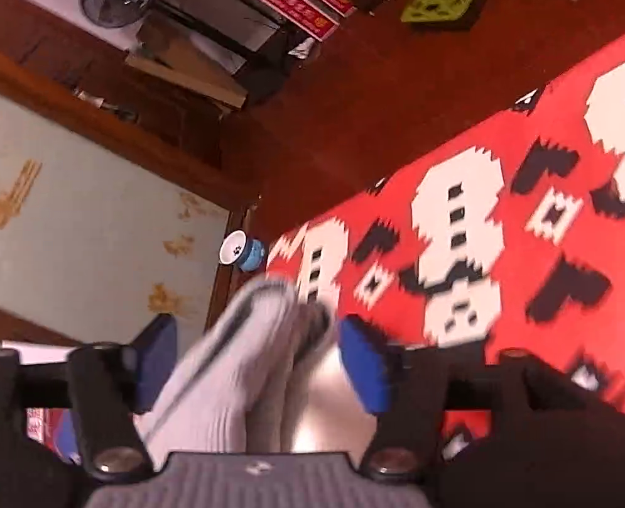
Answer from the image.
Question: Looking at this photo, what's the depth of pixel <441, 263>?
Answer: 0.27 m

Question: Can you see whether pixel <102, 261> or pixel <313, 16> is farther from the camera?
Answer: Pixel <313, 16>

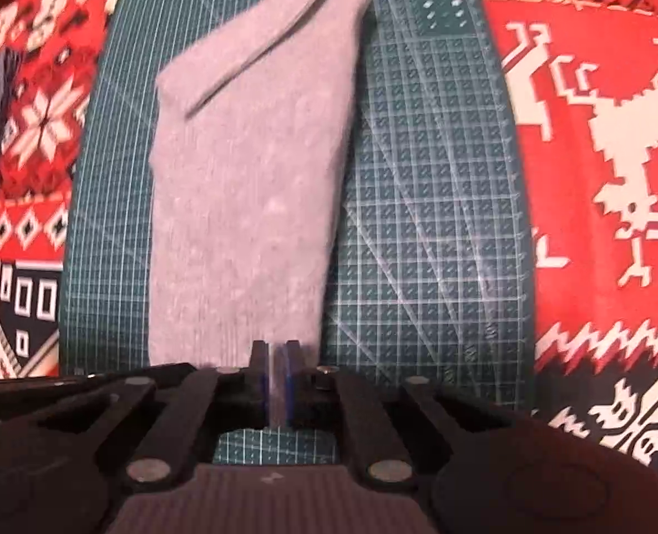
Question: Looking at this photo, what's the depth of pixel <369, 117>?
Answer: 0.22 m

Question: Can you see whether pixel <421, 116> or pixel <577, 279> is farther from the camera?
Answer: Pixel <421, 116>

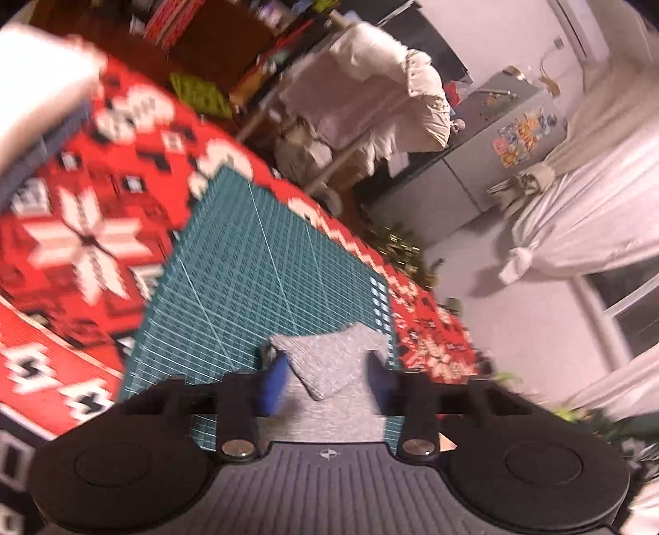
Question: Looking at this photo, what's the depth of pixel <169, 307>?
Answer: 0.20 m

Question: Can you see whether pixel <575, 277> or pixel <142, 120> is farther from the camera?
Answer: Pixel <575, 277>

